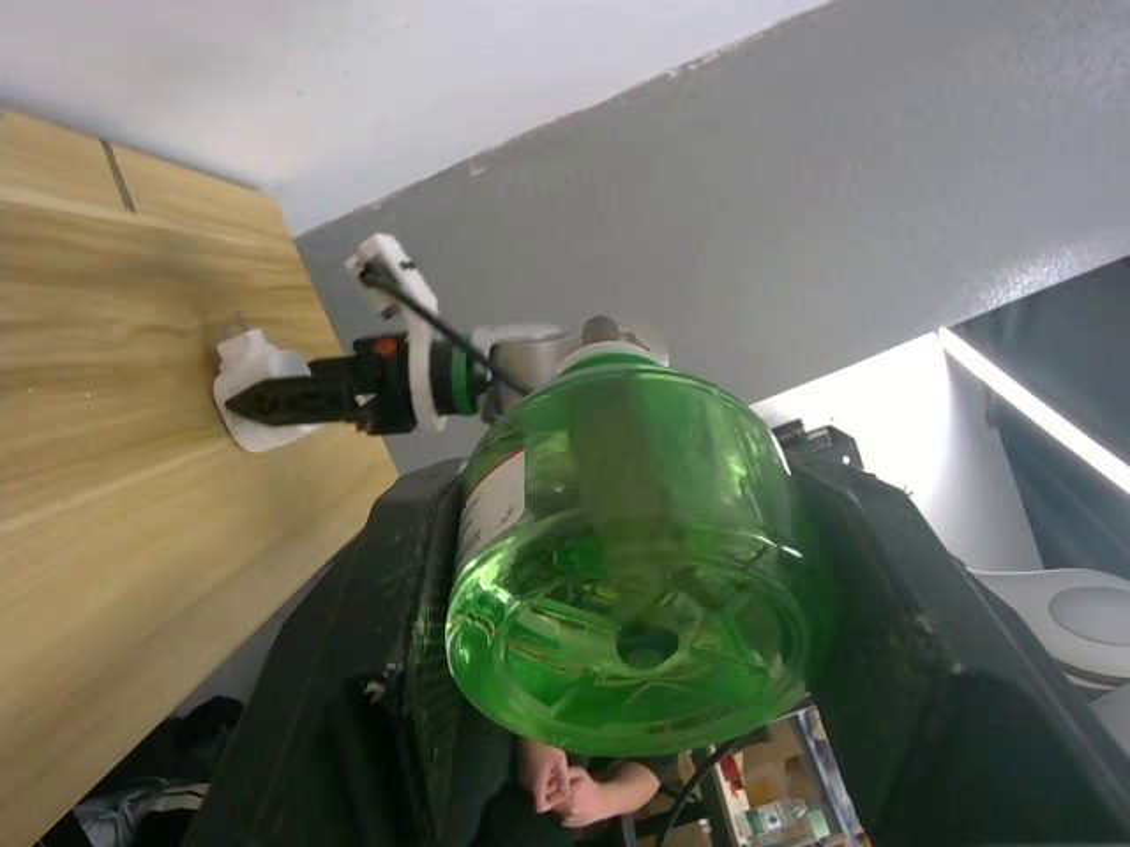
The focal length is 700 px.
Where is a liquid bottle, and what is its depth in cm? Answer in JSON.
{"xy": [641, 609], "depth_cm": 7.3}
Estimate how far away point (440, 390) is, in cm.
36.9
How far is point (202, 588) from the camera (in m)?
0.314
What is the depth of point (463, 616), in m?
0.073
